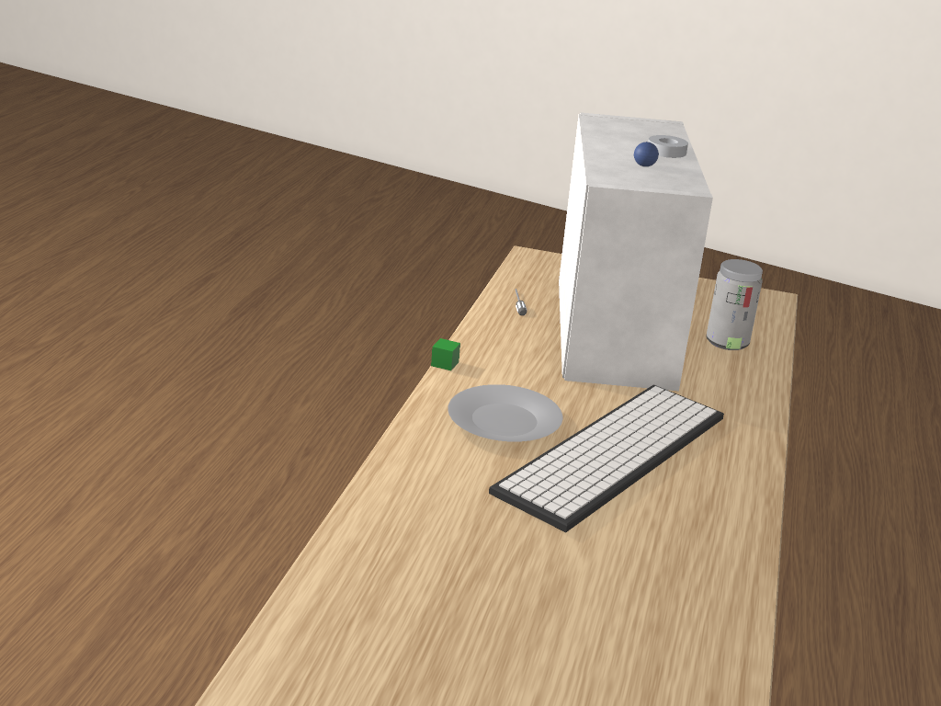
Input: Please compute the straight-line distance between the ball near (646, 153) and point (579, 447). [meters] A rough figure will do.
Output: About 0.5 meters.
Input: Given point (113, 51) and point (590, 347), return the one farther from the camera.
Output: Point (113, 51).
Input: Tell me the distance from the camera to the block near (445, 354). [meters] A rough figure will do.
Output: About 1.9 meters.
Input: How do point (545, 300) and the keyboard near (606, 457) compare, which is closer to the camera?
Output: The keyboard near (606, 457).
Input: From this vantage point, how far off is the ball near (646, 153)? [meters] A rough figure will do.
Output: About 1.9 meters.
